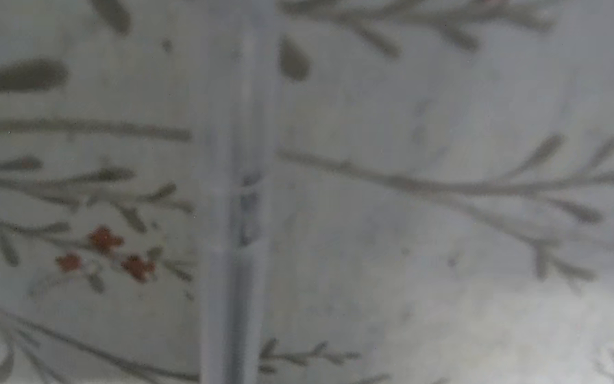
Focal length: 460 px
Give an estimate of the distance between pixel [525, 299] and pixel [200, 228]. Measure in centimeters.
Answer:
4.8
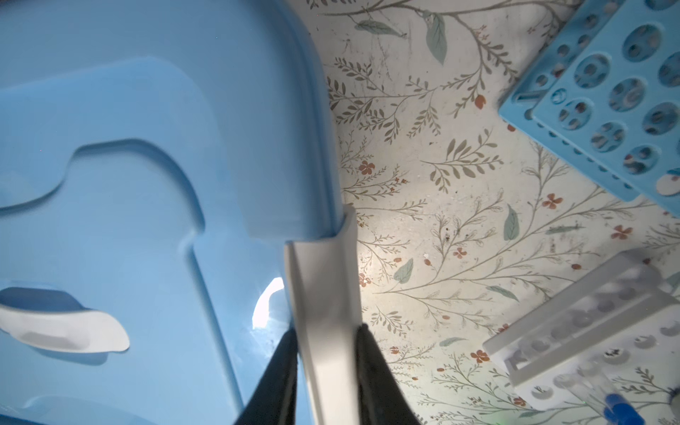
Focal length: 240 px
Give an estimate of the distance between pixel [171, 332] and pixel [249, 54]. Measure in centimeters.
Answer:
12.4
